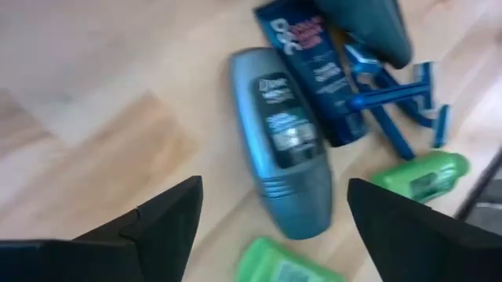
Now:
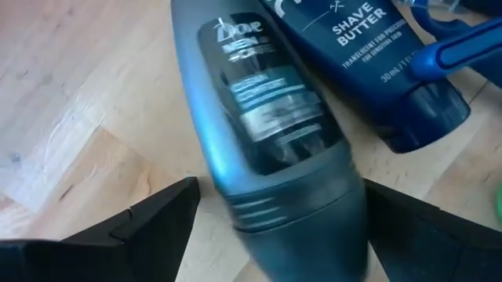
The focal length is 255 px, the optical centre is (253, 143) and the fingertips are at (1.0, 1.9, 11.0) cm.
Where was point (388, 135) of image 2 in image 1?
[330, 136]
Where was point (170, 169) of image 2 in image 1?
[199, 138]
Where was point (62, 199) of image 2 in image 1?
[98, 141]
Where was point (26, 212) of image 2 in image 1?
[63, 146]
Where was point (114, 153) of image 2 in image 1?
[154, 114]
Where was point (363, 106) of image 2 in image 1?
[322, 117]
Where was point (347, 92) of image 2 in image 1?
[314, 107]
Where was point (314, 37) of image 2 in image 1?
[303, 71]
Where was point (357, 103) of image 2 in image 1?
[318, 115]
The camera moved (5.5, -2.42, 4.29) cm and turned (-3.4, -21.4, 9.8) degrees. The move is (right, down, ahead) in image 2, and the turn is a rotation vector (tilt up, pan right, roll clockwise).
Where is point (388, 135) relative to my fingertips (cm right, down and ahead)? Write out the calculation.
Same point in image 1: (330, 136)
Lens distortion: small
With the camera's turn undone = (330, 136) rotated by (3.4, 21.4, -9.8) degrees = (449, 92)
Parallax in x = 449 - 388 = 61 px
Pixels from centre = 449 - 253 = 196 px
Depth = (focal length * move right - pixels from centre * move ahead) / parallax = (255 * 5.5 - 196 * 4.29) / 61 = (1402.5 - 840.84) / 61 = 561.66 / 61 = 9.2 cm
Right of the camera = (x - centre x) * depth / focal length = (388 - 253) * 9.2 / 255 = 4.9 cm
Down from the camera = (y - centre y) * depth / focal length = (135 - 143) * 9.2 / 255 = -0.3 cm
From the fingertips = (right, down, depth) - fingertips = (4.9, -0.3, 9.2) - (1.0, 1.9, 11.0) = (3.9, -2.2, -1.8) cm
Between the fingers? no
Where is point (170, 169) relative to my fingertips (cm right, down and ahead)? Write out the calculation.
Same point in image 1: (199, 138)
Lens distortion: small
With the camera's turn undone = (199, 138) rotated by (3.4, 21.4, -9.8) degrees = (294, 124)
Parallax in x = 294 - 170 = 124 px
Pixels from centre = 294 - 253 = 41 px
Depth = (focal length * move right - pixels from centre * move ahead) / parallax = (255 * 5.5 - 41 * 4.29) / 124 = (1402.5 - 175.89) / 124 = 1226.61 / 124 = 9.9 cm
Right of the camera = (x - centre x) * depth / focal length = (170 - 253) * 9.9 / 255 = -3.2 cm
Down from the camera = (y - centre y) * depth / focal length = (169 - 143) * 9.9 / 255 = 1.0 cm
From the fingertips = (right, down, depth) - fingertips = (-3.2, 1.0, 9.9) - (1.0, 1.9, 11.0) = (-4.2, -0.9, -1.1) cm
Between the fingers? maybe
